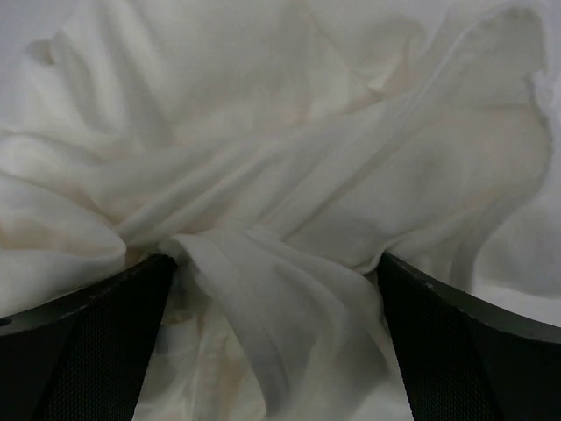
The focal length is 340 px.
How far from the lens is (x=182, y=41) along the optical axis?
125 mm

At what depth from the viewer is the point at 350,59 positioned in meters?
0.124

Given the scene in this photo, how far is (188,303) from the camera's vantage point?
12.7 centimetres

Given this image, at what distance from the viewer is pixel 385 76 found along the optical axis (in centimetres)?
12.5

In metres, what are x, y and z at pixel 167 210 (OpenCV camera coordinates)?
(-0.039, -0.001, 0.120)

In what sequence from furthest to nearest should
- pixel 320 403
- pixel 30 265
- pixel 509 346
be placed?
1. pixel 320 403
2. pixel 30 265
3. pixel 509 346

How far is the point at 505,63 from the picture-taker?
4.71 inches

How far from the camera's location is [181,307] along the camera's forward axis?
0.127 m

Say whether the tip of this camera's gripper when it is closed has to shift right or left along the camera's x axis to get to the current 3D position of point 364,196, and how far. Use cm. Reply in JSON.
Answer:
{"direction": "right", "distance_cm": 3.3}

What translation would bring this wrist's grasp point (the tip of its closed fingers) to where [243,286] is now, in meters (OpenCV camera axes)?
(-0.008, 0.003, -0.039)

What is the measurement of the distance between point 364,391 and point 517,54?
0.131 m

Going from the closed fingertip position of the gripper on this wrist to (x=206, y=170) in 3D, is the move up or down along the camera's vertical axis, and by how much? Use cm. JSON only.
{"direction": "up", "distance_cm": 3.5}

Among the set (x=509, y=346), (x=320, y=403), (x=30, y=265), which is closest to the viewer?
(x=509, y=346)

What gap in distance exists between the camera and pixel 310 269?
0.118 m

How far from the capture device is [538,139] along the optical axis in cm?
12.0

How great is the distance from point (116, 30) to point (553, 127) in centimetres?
15.9

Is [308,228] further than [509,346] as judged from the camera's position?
Yes

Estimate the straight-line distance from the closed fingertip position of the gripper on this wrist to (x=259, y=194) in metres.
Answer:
0.040

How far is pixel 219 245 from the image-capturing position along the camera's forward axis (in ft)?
0.375

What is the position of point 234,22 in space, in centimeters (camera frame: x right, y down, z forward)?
(-1.7, -7.0, 12.4)

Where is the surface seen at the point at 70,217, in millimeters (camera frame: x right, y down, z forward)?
(-70, 1, 113)

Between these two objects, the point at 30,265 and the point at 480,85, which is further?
the point at 480,85

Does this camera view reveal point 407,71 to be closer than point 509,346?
No

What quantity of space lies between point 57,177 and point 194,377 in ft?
0.275

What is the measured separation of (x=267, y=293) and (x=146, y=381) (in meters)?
0.054

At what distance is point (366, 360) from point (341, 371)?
0.39 inches

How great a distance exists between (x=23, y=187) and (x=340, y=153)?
0.107m
